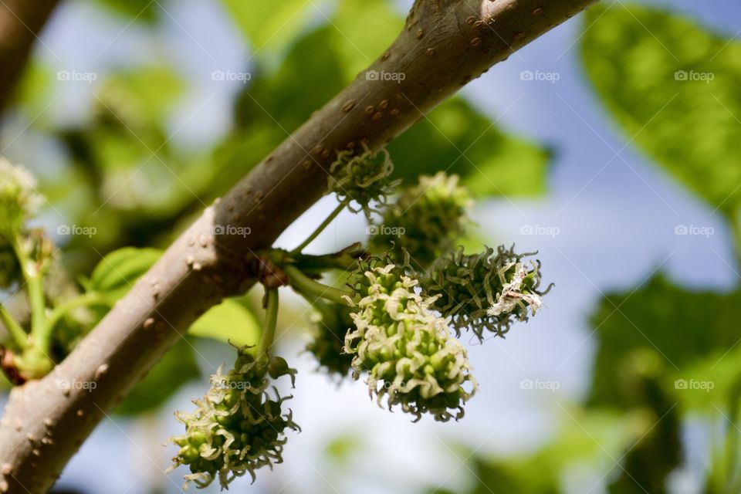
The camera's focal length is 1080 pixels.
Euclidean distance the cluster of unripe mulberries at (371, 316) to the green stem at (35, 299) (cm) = 5.1
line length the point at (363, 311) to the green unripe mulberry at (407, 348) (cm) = 0.7
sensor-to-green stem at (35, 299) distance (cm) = 14.4
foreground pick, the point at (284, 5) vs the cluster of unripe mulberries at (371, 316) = cluster of unripe mulberries at (371, 316)
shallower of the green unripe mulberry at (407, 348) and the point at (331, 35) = green unripe mulberry at (407, 348)
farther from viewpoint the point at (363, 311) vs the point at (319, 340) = point at (319, 340)
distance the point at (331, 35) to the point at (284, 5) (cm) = 1.3
